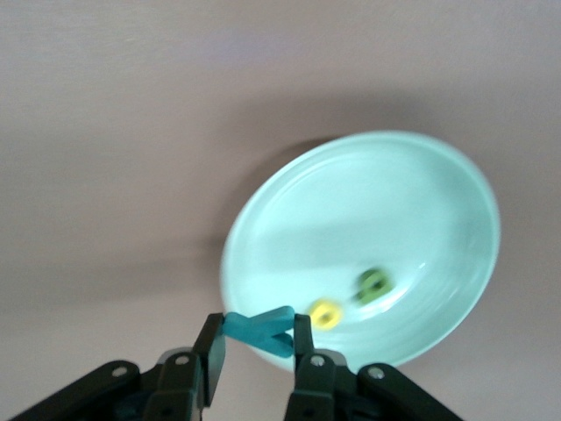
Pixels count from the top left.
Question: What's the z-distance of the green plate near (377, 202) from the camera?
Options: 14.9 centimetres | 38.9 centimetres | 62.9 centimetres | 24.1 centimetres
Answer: 24.1 centimetres

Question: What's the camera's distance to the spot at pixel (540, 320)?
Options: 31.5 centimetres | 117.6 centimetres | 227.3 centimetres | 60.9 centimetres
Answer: 31.5 centimetres

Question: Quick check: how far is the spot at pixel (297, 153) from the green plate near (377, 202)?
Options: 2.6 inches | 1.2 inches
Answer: 2.6 inches

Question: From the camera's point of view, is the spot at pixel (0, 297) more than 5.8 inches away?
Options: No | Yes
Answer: Yes

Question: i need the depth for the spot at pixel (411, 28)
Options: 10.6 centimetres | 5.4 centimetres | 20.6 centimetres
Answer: 20.6 centimetres

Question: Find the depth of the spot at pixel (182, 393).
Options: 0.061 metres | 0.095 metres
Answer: 0.095 metres

